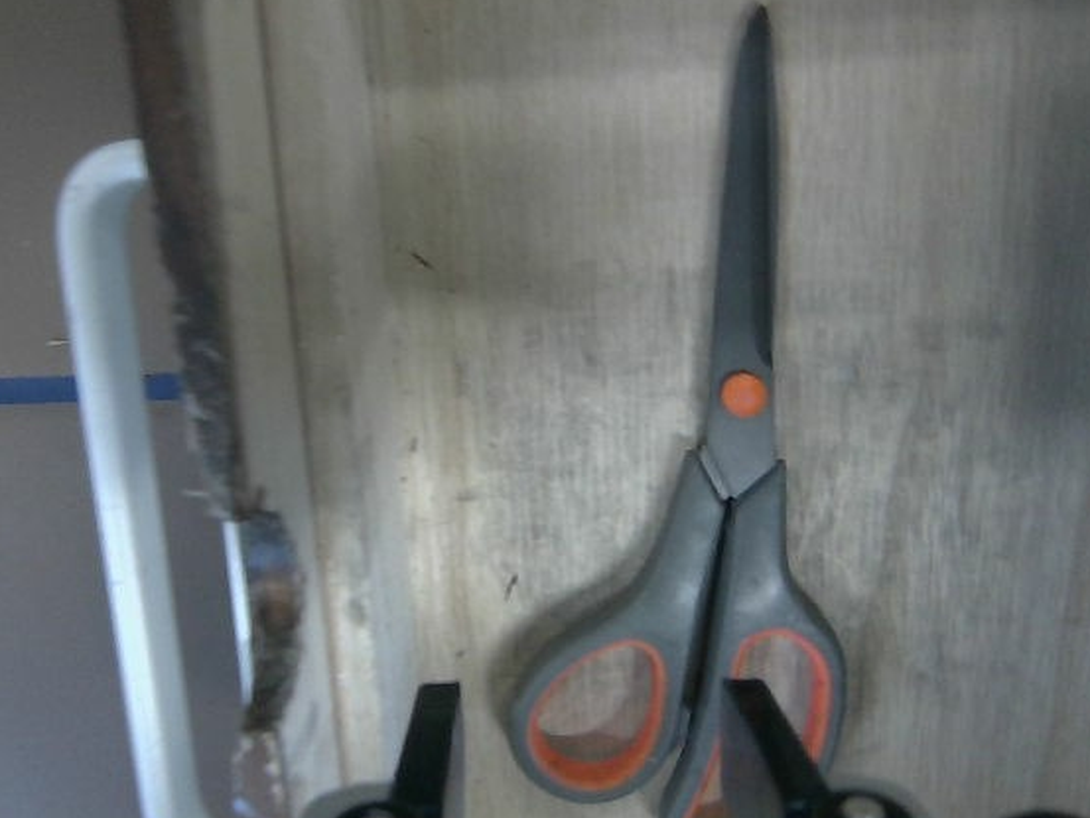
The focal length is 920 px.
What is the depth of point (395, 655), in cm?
21.0
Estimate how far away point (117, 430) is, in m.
0.186
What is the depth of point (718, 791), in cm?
22.4
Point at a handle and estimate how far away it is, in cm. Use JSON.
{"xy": [769, 633], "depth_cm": 21.8}
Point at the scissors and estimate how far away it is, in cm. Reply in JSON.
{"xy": [621, 692], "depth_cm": 22.8}
